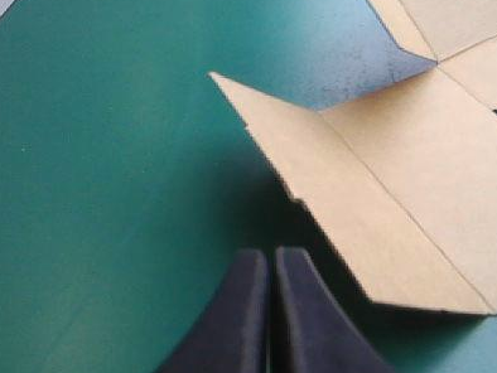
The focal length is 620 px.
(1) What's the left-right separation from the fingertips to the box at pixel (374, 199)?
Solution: Approximately 0.062 meters right.
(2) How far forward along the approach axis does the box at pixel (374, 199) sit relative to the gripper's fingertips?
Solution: 0.227 meters.
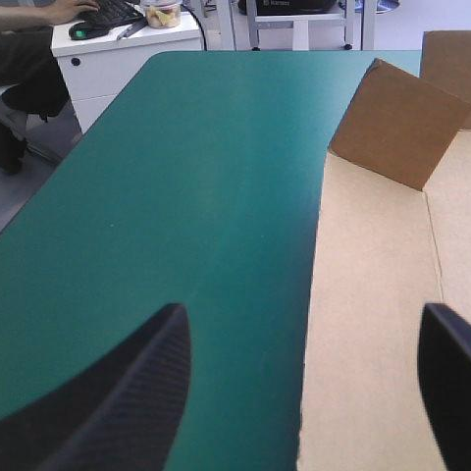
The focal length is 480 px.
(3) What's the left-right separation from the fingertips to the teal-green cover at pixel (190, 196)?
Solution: Approximately 0.109 meters left.
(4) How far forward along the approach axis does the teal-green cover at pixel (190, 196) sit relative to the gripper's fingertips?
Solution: 0.350 meters.
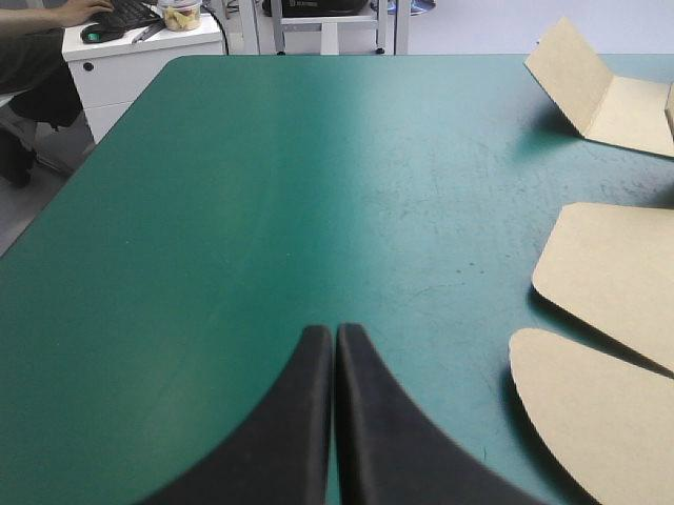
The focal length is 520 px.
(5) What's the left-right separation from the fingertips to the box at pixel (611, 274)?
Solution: Approximately 0.207 meters right.
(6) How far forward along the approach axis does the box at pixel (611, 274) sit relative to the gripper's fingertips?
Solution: 0.249 meters.
